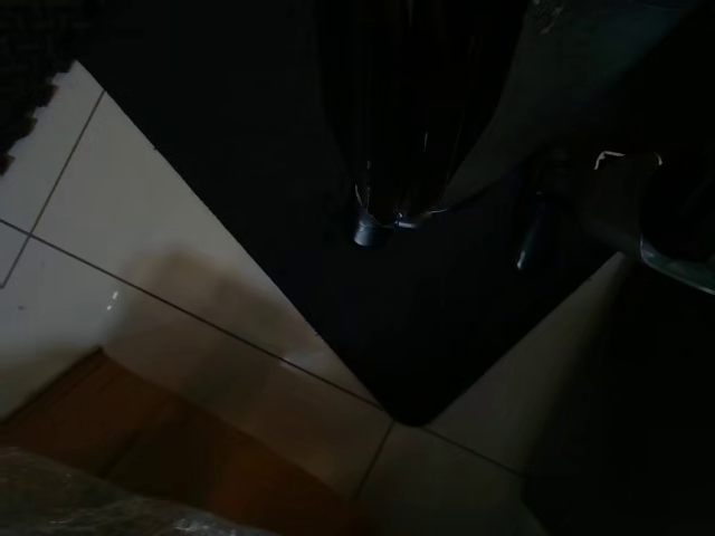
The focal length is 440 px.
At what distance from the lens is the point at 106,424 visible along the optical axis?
0.348 metres

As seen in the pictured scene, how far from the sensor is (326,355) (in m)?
0.590

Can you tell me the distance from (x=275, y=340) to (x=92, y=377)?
23.8 cm

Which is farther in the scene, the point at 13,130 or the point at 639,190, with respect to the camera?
the point at 13,130

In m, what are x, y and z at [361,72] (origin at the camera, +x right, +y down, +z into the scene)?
(0.000, -0.031, 0.067)

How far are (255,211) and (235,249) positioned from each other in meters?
0.057

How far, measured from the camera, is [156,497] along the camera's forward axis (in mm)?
312

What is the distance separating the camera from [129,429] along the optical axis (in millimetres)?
354

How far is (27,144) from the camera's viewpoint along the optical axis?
570 mm

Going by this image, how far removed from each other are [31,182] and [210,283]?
0.872 ft

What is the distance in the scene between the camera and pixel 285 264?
59.0 cm

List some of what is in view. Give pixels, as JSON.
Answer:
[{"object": "black panel", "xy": [369, 325]}]

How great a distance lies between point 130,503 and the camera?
275 mm

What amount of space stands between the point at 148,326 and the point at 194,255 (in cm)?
11.1

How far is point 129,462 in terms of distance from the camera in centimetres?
32.6

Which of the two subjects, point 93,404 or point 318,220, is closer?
point 93,404

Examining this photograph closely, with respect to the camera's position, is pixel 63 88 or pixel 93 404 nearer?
pixel 93 404

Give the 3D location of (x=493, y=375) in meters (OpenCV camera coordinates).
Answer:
(0.183, 0.135, 0.599)
